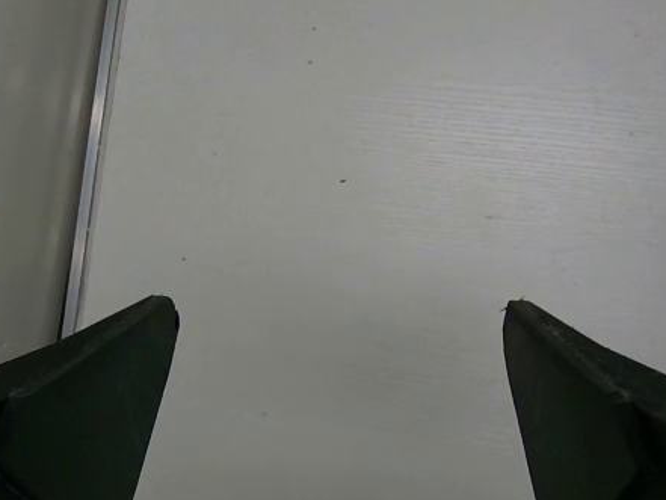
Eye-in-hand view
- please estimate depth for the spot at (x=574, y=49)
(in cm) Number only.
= 41.8
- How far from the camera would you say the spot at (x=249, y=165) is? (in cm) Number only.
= 45.5
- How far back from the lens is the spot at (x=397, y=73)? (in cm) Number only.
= 44.0
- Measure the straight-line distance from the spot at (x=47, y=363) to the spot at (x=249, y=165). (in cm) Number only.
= 36.3
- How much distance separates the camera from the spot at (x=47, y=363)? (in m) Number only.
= 0.102
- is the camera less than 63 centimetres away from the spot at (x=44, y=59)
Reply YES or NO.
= YES.
